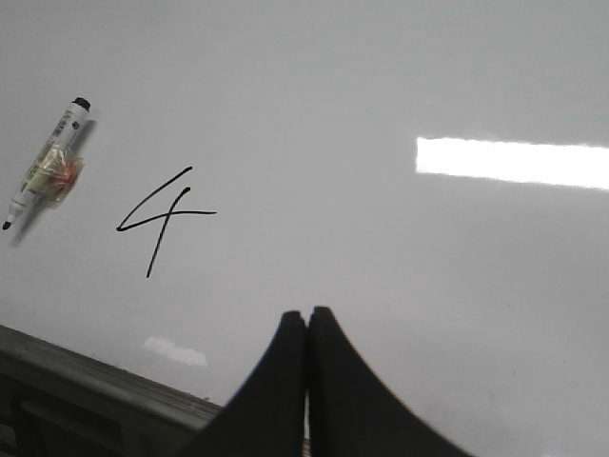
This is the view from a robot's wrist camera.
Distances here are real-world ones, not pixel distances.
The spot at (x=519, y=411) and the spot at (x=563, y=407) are 0.9 inches apart.
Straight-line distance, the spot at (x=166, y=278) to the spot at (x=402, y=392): 7.5 inches.
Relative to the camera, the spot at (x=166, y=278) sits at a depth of 14.0 inches.
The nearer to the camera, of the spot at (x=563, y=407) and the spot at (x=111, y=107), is the spot at (x=563, y=407).
